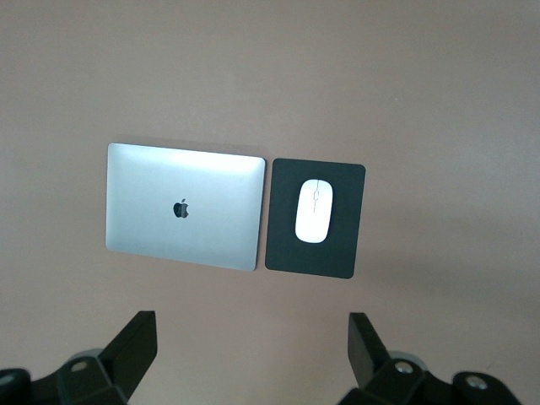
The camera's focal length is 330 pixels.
Prompt: The white oval mouse — how long is it?
Response: Estimated 11.4 cm.

Prompt: More than 4.5 cm wide: is that true of the white oval mouse? Write 1 for yes and 0 for no.
Response: 1

Prompt: What is the direct line distance between the white oval mouse seen at [312, 211] and the closed silver laptop seen at [181, 207]?
Response: They're about 24.3 cm apart.

